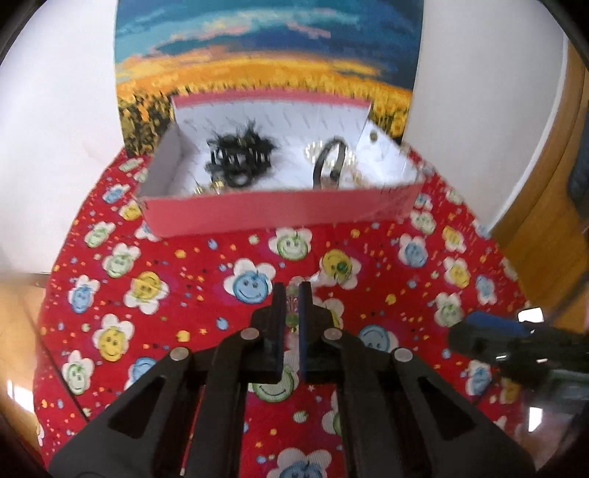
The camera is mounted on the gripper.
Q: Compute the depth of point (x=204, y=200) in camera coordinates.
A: About 17 centimeters
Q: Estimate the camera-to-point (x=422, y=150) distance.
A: About 44 centimeters
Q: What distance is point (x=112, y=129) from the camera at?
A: About 29 centimeters
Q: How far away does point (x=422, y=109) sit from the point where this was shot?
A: About 36 centimeters
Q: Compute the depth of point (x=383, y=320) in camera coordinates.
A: About 15 centimeters
